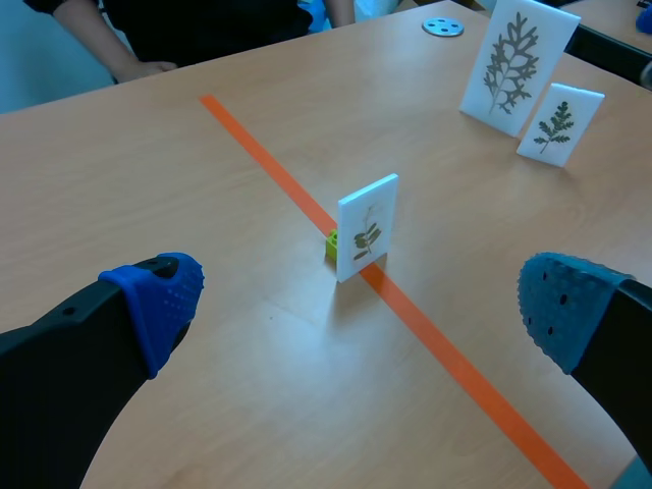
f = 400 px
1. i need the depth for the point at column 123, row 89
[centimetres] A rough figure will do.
About 56 cm
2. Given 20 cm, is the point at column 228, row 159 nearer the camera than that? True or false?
False
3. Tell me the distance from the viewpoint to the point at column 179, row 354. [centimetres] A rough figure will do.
About 32 cm
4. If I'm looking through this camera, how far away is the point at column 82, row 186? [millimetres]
About 432 mm
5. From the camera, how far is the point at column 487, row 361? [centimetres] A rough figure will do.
About 33 cm
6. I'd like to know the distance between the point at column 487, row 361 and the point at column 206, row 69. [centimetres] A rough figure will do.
About 55 cm
